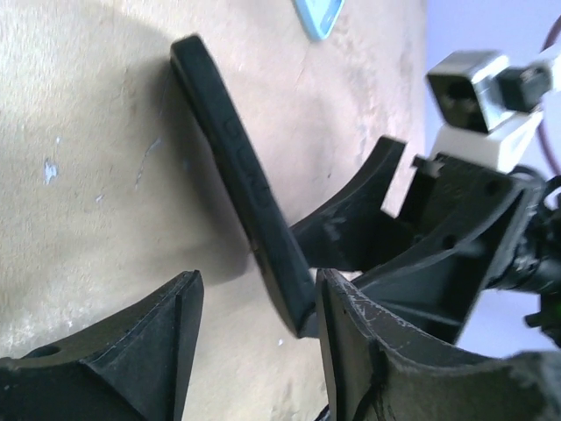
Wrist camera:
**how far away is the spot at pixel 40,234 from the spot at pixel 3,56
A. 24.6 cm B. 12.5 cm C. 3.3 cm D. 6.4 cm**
D. 6.4 cm

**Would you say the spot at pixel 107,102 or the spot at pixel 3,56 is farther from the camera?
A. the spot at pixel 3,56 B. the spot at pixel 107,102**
B. the spot at pixel 107,102

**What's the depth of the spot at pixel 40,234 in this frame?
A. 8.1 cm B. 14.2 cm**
B. 14.2 cm

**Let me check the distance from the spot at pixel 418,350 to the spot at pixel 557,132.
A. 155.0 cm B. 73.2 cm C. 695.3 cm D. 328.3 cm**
B. 73.2 cm

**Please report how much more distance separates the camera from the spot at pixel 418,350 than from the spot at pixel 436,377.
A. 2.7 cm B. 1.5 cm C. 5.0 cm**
A. 2.7 cm

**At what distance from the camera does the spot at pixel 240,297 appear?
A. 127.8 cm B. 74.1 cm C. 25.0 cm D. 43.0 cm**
C. 25.0 cm

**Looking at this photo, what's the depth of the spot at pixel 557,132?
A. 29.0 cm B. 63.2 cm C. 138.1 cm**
B. 63.2 cm

